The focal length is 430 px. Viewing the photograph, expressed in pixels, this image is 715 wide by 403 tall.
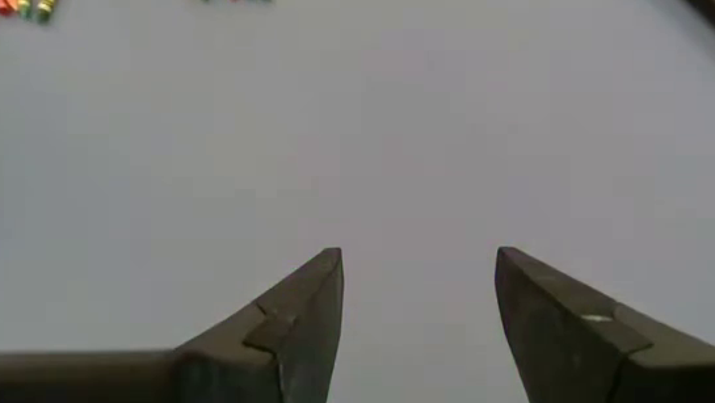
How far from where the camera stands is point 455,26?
367 millimetres

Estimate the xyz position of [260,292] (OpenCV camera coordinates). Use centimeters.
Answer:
(-6.1, 5.7, 27.3)

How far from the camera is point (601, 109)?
321mm

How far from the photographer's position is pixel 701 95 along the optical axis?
32.2 centimetres

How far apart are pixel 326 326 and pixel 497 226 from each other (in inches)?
8.77

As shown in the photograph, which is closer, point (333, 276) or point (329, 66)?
point (333, 276)

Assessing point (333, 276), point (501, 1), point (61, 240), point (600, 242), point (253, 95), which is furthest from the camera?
point (501, 1)

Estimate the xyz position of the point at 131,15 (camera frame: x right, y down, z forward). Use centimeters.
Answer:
(-20.3, -16.9, 39.4)

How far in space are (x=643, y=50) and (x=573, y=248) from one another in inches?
7.89

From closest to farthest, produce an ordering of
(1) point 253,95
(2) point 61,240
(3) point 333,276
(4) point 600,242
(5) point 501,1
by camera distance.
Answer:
(3) point 333,276
(4) point 600,242
(2) point 61,240
(1) point 253,95
(5) point 501,1

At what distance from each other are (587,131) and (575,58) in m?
0.075

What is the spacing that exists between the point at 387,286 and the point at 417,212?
56mm

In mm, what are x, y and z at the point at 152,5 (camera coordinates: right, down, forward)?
(-187, -179, 398)

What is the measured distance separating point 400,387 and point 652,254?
0.606 feet

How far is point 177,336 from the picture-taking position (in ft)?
0.866

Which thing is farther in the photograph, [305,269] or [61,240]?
[61,240]

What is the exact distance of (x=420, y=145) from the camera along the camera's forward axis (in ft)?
1.034

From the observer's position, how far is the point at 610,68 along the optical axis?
33.8cm

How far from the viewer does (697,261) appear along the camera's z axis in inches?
10.38

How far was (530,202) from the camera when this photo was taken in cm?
28.9

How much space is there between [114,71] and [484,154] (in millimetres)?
309

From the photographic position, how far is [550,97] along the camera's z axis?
32.9 cm

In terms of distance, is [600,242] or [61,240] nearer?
[600,242]
